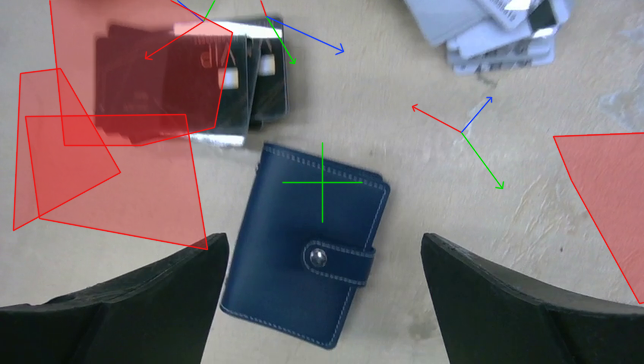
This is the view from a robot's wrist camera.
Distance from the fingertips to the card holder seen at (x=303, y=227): 44 mm.
